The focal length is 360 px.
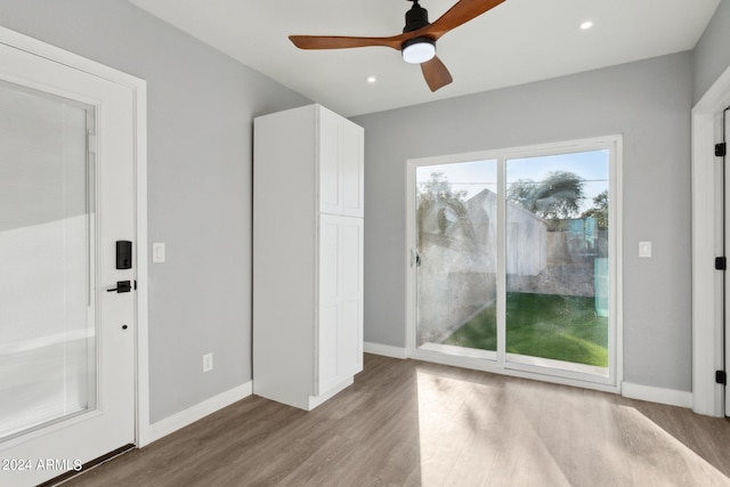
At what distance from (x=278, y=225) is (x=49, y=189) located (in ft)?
4.55

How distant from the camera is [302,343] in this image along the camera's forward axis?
2.76 m

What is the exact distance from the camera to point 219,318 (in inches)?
107

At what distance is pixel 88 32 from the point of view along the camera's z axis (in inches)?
77.7

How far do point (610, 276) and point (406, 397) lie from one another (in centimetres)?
196

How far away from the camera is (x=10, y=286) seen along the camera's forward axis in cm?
171

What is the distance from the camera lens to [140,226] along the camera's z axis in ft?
7.20

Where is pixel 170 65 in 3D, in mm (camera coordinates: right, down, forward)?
(-1285, -1176, 2387)

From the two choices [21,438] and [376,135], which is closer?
[21,438]

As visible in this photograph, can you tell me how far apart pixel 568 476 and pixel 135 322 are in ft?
8.52

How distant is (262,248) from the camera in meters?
2.95

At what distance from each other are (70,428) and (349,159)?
97.9 inches

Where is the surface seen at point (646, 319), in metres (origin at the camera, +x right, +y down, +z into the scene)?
(2.21, 0.60, 2.84)

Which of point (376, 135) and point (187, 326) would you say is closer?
point (187, 326)

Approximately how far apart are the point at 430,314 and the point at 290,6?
118 inches

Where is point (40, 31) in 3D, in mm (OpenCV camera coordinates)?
(-1615, -1056, 1797)

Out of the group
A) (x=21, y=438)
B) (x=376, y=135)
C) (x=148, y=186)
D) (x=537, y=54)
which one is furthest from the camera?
(x=376, y=135)

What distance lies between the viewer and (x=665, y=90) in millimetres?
2762

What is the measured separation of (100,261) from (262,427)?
4.76 feet

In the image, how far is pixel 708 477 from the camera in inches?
75.5

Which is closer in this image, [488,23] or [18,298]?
[18,298]

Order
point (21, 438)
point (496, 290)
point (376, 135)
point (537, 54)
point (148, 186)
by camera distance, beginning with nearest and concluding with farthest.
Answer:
point (21, 438) → point (148, 186) → point (537, 54) → point (496, 290) → point (376, 135)

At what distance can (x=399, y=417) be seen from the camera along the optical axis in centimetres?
256
